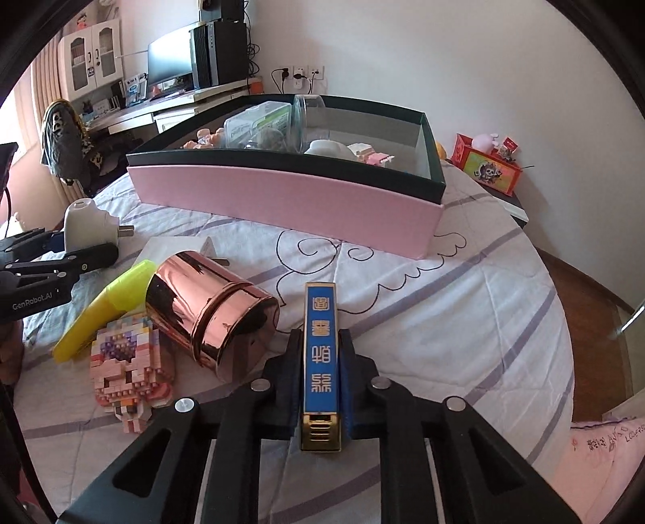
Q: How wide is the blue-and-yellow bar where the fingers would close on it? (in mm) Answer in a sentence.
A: To fit around the blue-and-yellow bar, the fingers should spread 13 mm.
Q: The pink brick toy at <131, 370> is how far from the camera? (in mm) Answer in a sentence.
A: Measured from the camera, the pink brick toy at <131, 370> is 84 mm away.
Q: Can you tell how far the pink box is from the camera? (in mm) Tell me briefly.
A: The scene depth at the pink box is 151 mm.
